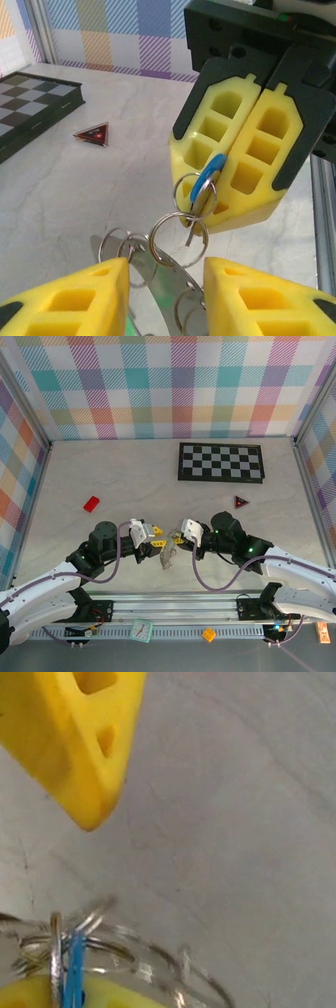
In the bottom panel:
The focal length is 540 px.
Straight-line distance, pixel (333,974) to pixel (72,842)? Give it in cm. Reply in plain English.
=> Straight-line distance, pixel (333,974) to pixel (72,842): 16.2 cm.
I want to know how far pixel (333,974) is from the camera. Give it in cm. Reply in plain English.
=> In camera coordinates, pixel (333,974) has a depth of 32.4 cm.
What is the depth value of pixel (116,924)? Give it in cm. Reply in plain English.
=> Pixel (116,924) has a depth from the camera of 30.2 cm.
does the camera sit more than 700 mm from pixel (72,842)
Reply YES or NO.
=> NO.
